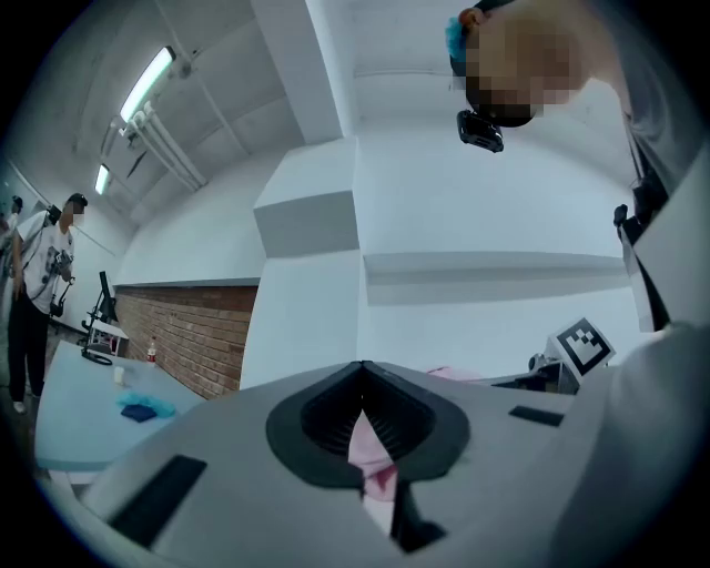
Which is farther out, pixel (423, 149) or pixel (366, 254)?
pixel (423, 149)

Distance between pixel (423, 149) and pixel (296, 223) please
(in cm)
94.8 centimeters

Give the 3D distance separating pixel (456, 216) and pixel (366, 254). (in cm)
41.1 centimeters

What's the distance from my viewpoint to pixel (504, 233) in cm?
54.1 centimeters

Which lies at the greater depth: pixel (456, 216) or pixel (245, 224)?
pixel (245, 224)

